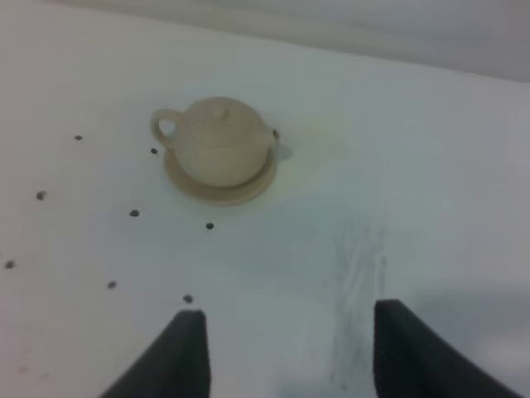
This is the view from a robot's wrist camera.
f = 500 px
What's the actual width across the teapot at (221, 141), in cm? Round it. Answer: 8 cm
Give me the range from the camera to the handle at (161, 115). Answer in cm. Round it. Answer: 46 cm
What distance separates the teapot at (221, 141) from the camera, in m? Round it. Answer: 0.44 m
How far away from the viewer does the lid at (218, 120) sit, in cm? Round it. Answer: 44 cm
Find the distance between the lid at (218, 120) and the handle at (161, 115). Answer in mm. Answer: 54 mm
